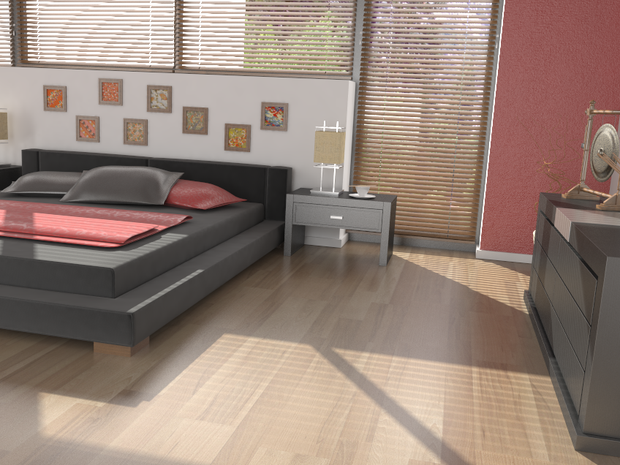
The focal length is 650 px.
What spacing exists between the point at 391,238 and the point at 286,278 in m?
0.96

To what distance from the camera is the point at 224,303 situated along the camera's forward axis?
3.28 m

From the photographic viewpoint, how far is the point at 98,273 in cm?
264

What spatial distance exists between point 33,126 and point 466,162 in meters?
3.40

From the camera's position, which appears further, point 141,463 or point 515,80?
point 515,80

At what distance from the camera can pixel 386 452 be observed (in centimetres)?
192

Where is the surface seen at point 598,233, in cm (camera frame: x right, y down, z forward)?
(101, 0, 229)

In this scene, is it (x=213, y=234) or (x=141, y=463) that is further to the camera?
(x=213, y=234)

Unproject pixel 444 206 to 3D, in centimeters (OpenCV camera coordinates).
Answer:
(100, -19, 484)

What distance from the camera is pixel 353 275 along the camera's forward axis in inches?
157

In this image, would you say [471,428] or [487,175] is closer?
[471,428]

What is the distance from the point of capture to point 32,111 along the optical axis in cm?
515

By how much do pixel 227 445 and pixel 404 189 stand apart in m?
3.26

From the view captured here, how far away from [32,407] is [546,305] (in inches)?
84.7

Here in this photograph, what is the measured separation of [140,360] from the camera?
2.50 m

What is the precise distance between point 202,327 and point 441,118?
269 centimetres

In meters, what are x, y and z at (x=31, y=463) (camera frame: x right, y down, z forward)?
(-0.76, 0.63, 1.75)

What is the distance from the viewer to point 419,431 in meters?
2.06

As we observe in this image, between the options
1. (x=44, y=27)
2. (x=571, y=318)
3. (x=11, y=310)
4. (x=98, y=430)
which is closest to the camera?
(x=98, y=430)

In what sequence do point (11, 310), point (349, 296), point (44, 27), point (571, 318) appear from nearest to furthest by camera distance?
point (571, 318) < point (11, 310) < point (349, 296) < point (44, 27)

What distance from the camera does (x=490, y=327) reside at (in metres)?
3.13

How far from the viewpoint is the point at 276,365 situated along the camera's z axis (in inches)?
99.3

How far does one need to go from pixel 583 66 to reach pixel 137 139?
323 centimetres
